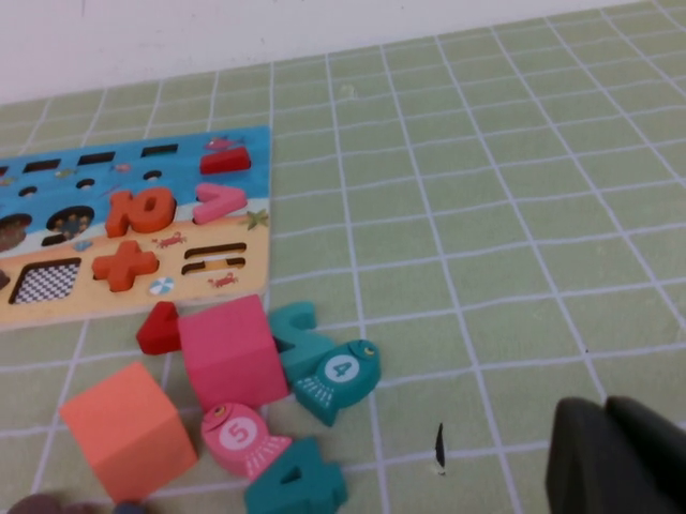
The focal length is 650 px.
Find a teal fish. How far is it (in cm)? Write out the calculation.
Pixel: (346, 375)
Edges: (309, 409), (375, 347)
Size in pixels = √((375 − 309)² + (409 − 347)²) = 91 px
Actual size ≈ 3.4 cm
Depth = focal length × actual size ÷ size in pixels = 650 × 3.4 ÷ 91 = 24.3 cm
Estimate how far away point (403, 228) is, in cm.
30.5
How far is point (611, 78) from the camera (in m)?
0.395
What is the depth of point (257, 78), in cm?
44.4
